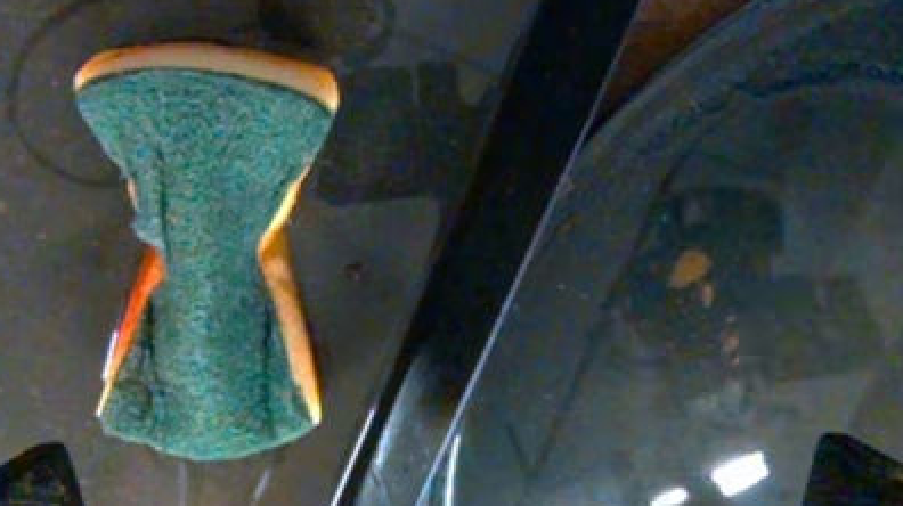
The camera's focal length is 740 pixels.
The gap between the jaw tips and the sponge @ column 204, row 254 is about 9 centimeters.
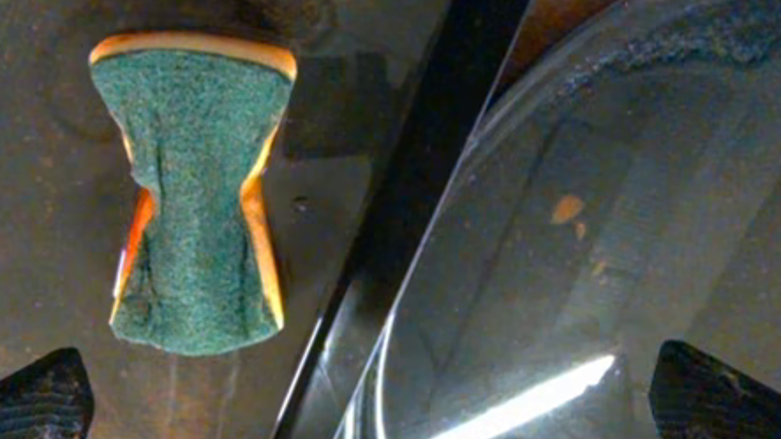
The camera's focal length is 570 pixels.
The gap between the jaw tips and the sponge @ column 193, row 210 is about 9 centimeters.
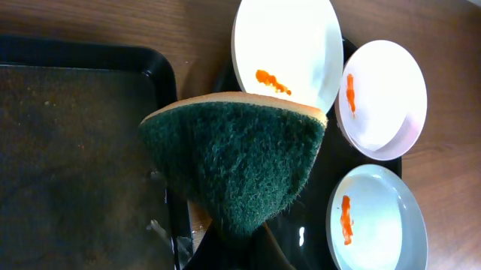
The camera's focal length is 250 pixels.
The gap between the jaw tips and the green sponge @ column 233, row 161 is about 4 centimeters.
